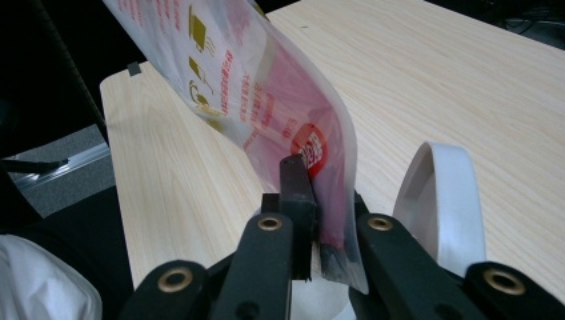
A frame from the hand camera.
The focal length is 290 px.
[request] What is the direct line distance between pixel 253,195 and pixel 485,111 in centimeters?
[reply] 29.1 cm
[request] depth check: pixel 475,244 vs pixel 504,43, which is farther
[reply] Pixel 504,43
[request] Give the depth of pixel 448,294 relative to the camera. (Unit: centimeters)
[reply] 5.0 cm
[request] Can you see whether pixel 343,306 or pixel 109,238 is farther from the camera?
[reply] Pixel 109,238
